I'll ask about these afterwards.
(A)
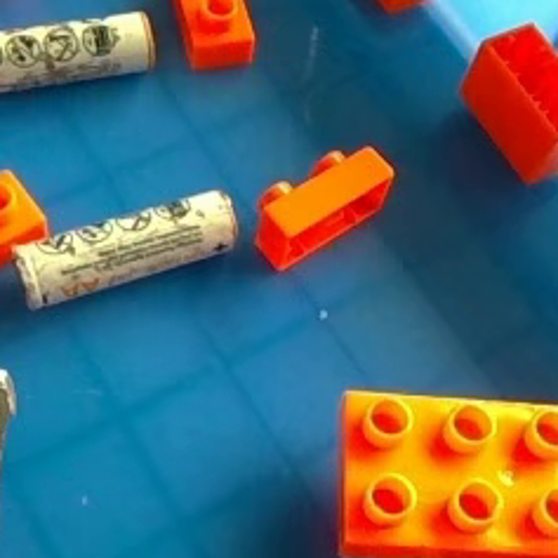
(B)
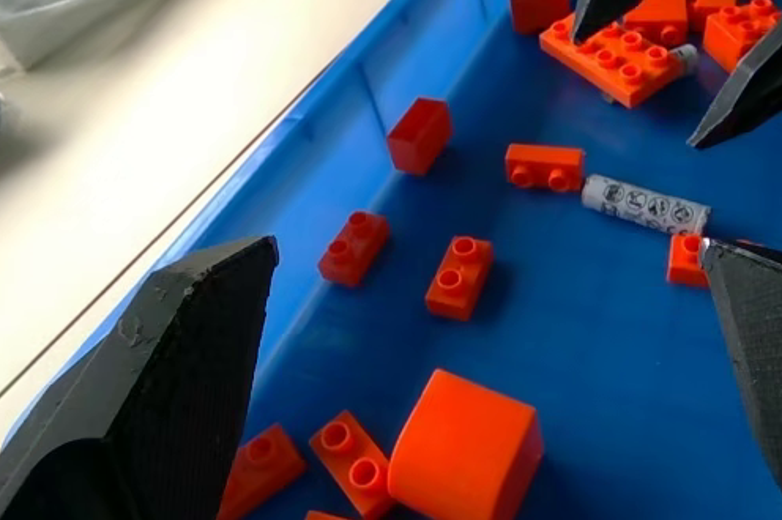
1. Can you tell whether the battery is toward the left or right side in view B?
right
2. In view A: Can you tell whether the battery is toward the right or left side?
left
